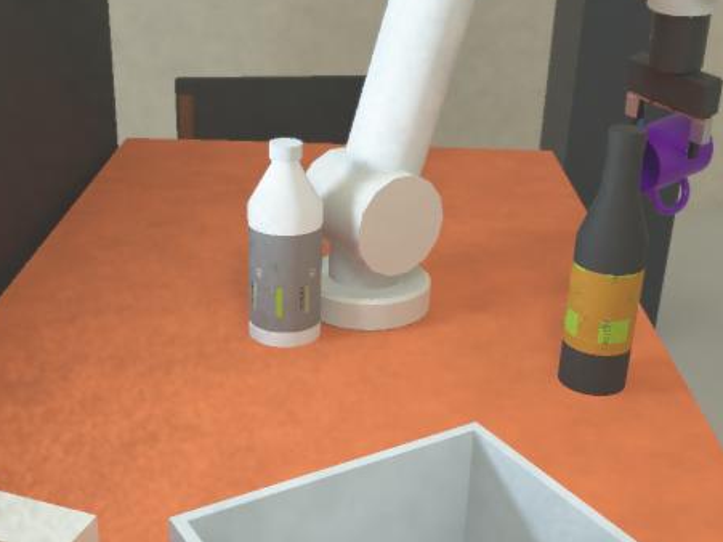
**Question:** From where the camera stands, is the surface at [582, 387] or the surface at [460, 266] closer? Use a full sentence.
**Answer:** The surface at [582, 387] and the surface at [460, 266] differ in depth, and the closer of them is the surface at [582, 387].

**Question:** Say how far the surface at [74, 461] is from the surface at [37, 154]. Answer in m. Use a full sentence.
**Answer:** From the surface at [74, 461] to the surface at [37, 154] it is 0.550 metres.

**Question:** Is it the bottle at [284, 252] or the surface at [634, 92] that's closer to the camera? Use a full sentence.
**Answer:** Of the bottle at [284, 252] and the surface at [634, 92], the camera is closer to the bottle at [284, 252].

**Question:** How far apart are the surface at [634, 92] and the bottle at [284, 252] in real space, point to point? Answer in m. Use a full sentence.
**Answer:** distance from the surface at [634, 92] to the bottle at [284, 252] is roughly 0.539 metres

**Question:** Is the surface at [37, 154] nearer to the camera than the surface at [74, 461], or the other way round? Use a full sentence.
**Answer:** From the camera's viewpoint, the closer of the surface at [74, 461] and the surface at [37, 154] is the surface at [74, 461].

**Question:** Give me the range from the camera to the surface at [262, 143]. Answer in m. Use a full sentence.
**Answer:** The distance between the lens and the surface at [262, 143] is 1.603 metres.

